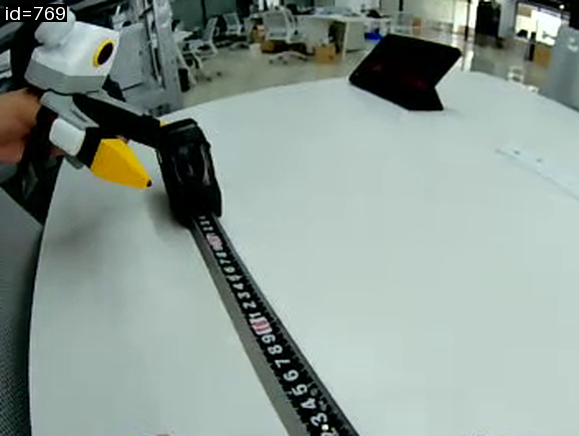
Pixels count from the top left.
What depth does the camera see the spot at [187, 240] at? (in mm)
291
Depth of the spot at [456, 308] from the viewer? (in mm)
211
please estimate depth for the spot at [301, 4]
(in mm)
5311
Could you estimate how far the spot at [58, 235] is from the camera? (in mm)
333
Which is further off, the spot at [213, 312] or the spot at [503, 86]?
spot at [503, 86]
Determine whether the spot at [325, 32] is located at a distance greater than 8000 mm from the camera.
No
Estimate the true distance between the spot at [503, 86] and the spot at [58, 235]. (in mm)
917
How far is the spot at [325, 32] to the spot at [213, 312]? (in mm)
4760
